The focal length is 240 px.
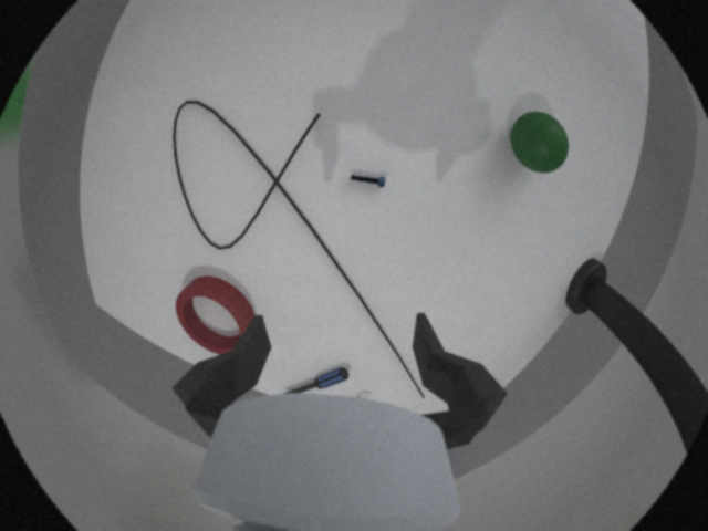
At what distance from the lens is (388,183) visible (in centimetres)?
19.2

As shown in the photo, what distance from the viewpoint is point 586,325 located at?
1470mm

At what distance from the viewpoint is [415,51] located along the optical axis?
13.9cm

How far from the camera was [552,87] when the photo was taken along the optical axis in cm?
13.7

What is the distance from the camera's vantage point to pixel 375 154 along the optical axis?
0.181 metres

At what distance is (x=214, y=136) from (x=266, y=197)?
0.080m

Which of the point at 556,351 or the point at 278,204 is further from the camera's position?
the point at 556,351

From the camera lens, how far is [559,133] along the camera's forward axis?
11.6cm

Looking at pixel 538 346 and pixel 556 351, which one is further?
pixel 556 351

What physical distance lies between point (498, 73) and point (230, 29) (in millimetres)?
252

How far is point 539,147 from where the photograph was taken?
0.425 feet

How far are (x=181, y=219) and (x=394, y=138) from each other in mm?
222

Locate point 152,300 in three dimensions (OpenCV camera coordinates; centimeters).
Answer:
(-28.2, 4.9, 24.6)

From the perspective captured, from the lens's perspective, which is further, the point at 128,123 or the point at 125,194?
the point at 125,194

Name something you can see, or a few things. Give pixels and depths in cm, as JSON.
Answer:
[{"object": "screwdriver", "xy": [324, 381], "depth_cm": 28.0}, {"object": "ball", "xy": [539, 142], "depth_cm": 12.7}, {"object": "bolt", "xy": [370, 179], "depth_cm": 18.5}]

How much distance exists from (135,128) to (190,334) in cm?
25.4

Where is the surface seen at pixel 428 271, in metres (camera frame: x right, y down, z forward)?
(0.074, 0.006, 0.230)

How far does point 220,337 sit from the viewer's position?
0.262m
